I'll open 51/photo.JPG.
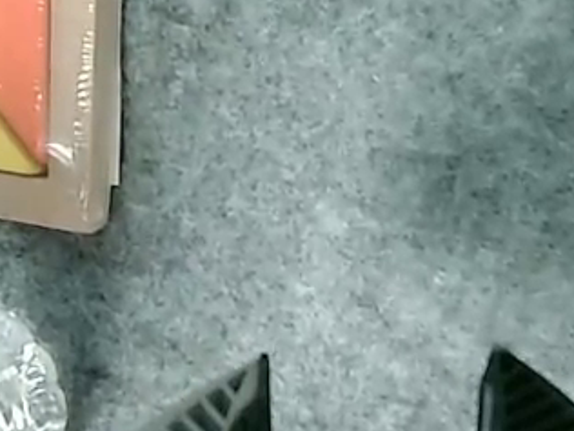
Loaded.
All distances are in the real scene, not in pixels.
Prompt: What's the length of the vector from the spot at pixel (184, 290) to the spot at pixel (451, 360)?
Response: Around 5.5 centimetres.

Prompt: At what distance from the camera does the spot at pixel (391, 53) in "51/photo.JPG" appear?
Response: Around 14.7 centimetres.

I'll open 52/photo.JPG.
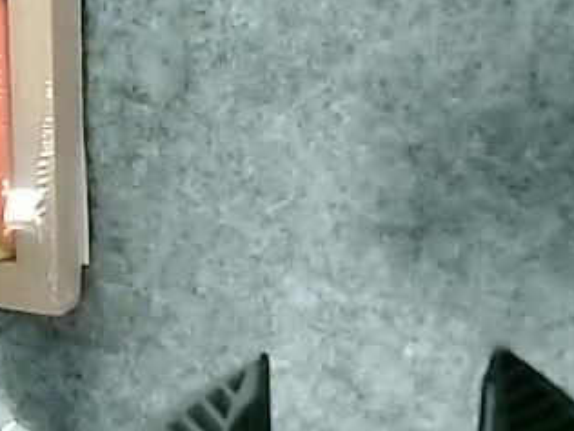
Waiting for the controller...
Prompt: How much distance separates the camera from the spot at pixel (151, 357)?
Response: Around 16.9 centimetres.

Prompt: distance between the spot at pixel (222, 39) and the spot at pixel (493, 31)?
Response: Around 4.8 centimetres.

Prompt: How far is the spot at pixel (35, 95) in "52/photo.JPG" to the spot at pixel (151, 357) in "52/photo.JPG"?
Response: Around 5.6 centimetres.

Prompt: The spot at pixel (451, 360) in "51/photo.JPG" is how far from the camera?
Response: Around 15.6 centimetres.

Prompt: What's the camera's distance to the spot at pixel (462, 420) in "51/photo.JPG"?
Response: Around 15.8 centimetres.

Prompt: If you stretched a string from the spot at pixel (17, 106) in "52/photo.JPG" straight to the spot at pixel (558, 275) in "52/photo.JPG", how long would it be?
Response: Around 10.2 centimetres.

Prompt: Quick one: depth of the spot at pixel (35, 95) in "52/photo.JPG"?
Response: Around 15.4 centimetres.

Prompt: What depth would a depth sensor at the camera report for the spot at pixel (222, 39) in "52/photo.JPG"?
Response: Around 15.0 centimetres.

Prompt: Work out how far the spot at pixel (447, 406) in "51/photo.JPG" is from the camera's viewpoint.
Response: Around 15.9 centimetres.

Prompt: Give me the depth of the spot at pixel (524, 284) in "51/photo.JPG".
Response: Around 14.9 centimetres.

